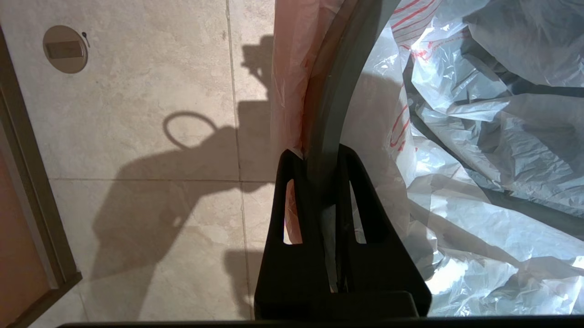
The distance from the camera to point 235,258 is 498 millimeters.
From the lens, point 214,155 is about 441 millimeters away.
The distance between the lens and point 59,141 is 450 millimeters.
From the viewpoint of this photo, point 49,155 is 459 millimeters away.
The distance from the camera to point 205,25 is 385 millimeters.
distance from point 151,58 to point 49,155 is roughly 230 millimeters
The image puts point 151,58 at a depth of 403 millimeters.
